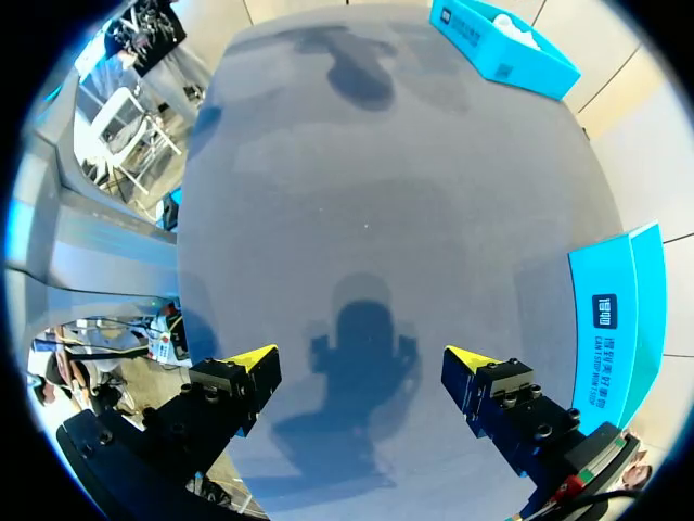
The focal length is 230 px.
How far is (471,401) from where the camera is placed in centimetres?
7.1

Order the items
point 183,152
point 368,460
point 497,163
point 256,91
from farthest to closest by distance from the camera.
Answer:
1. point 183,152
2. point 256,91
3. point 497,163
4. point 368,460

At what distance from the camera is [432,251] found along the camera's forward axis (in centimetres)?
27.9

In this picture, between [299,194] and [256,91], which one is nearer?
[299,194]

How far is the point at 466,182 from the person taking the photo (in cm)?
29.1

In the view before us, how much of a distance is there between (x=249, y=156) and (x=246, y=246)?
150mm

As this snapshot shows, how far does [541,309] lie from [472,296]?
5.27 inches

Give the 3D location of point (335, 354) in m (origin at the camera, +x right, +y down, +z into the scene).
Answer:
(-0.033, 0.107, 0.264)

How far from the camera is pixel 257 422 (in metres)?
0.25

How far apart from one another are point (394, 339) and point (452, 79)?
0.49 meters

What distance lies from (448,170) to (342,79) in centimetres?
26.7

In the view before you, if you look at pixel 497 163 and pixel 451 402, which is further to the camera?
pixel 497 163

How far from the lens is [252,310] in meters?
0.27

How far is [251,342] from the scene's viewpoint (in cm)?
26.6

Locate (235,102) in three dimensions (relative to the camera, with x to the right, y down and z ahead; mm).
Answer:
(-257, -334, 320)

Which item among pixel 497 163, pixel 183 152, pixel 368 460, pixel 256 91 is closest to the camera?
pixel 368 460

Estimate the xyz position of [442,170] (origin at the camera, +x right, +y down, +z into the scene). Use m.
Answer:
(0.115, -0.137, 0.293)

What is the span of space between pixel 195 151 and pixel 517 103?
26.60 inches

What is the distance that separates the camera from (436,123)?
30.5cm

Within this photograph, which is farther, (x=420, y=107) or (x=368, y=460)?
(x=420, y=107)

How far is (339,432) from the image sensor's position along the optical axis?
0.820ft

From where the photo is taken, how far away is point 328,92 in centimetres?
31.5

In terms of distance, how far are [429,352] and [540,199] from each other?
1.020 feet
